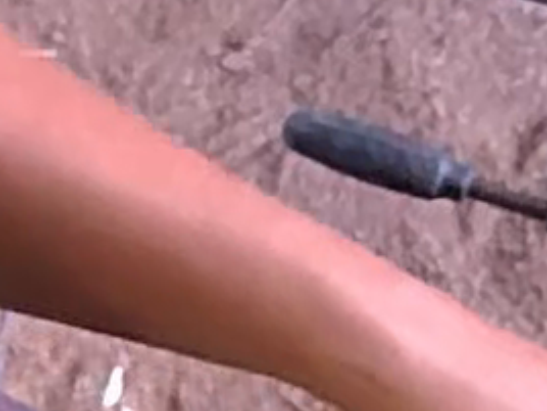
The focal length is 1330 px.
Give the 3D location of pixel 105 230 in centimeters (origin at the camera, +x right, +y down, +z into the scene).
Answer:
(-4.4, 0.7, 36.3)

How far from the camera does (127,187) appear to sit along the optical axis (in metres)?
0.362

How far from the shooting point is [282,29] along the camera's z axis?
65.22 inches

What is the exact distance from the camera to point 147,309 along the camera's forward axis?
379mm

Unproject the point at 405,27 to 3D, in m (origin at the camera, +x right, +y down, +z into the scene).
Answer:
(0.162, -0.219, 1.654)

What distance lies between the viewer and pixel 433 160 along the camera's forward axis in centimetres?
78.7

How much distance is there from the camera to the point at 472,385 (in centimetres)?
34.1

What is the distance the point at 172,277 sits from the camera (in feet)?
1.194

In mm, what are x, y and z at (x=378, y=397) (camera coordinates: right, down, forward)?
(27, 50, 345)

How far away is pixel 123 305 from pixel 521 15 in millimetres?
1329

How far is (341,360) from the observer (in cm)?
34.6

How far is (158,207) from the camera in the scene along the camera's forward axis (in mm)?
359

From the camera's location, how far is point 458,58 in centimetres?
162.0
